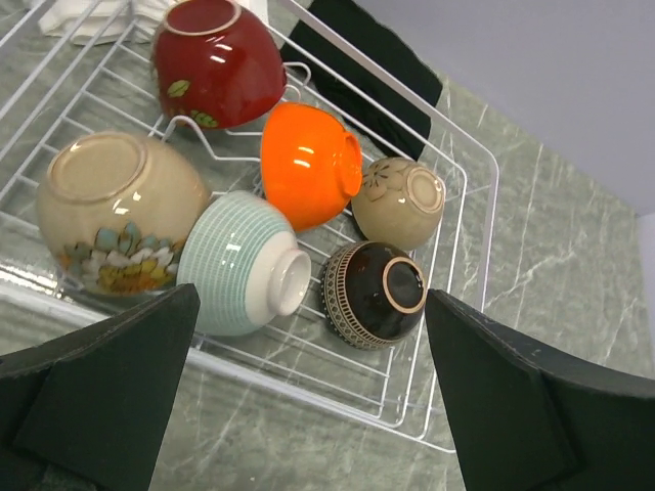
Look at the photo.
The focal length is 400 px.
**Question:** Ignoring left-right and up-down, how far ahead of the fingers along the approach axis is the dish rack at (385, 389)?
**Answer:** 0.077 meters

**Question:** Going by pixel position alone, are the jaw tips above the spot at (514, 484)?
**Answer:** yes

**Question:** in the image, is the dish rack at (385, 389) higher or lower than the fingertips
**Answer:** lower

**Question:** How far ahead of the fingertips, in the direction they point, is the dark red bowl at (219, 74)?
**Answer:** 0.208 meters

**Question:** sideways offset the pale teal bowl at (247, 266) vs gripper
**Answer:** 0.046 meters left

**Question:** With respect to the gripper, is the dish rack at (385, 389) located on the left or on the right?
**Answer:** right

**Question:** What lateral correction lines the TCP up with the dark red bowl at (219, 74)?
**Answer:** 0.077 meters left

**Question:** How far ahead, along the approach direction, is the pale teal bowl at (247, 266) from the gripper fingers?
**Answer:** 0.074 meters

